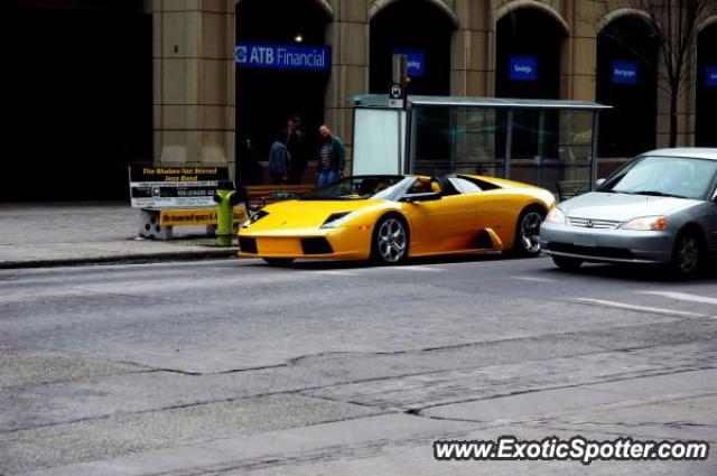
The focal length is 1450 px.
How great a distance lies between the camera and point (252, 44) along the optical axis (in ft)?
107

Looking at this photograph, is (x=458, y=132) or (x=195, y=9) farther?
(x=195, y=9)

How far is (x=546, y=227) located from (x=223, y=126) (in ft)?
50.3

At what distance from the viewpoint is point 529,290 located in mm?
15609

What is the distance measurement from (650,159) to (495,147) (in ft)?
25.0

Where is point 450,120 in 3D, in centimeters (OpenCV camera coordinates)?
(161, -205, 2534)

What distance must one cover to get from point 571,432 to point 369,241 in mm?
10203

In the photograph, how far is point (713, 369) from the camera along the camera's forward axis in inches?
422

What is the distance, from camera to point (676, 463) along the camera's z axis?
24.0 feet

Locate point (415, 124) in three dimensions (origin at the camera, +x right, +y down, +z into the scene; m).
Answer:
(0.97, -1.94, 24.88)

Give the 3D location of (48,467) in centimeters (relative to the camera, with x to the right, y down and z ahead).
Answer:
(-154, 114, 724)

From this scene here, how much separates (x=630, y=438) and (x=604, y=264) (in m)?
11.3

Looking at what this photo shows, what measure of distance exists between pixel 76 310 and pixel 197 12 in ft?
61.2

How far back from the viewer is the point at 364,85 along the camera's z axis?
3428cm

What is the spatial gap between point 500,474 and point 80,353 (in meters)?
4.67

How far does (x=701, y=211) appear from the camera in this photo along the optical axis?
677 inches

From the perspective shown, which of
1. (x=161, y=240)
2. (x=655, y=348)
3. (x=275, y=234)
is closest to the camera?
(x=655, y=348)

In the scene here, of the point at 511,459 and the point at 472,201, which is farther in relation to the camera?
the point at 472,201

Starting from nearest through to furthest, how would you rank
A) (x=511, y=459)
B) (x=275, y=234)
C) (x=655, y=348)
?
(x=511, y=459), (x=655, y=348), (x=275, y=234)

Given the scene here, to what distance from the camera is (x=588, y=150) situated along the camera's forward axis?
27.9m

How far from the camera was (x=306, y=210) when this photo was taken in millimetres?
18484

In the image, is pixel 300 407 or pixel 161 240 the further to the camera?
pixel 161 240

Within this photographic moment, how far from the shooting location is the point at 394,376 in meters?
10.0
